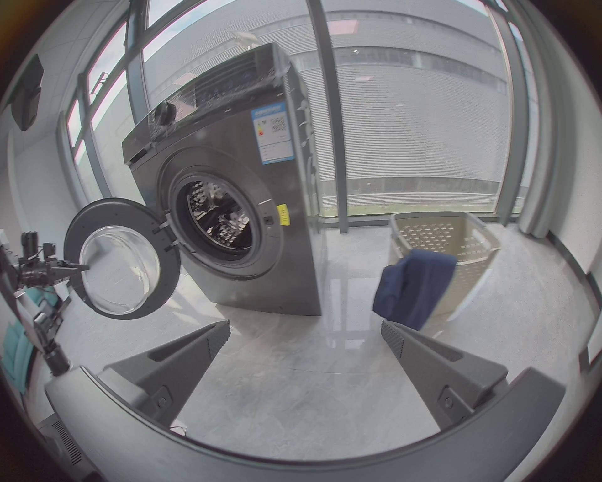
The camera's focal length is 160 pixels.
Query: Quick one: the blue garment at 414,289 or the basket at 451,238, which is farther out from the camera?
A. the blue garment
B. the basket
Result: B
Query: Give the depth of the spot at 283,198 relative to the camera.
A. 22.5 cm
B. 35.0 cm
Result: B
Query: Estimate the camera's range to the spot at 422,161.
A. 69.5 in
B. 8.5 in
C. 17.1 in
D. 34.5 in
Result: D
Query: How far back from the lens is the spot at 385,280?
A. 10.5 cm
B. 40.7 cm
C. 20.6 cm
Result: B
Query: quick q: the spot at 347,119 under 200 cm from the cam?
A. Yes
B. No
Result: A
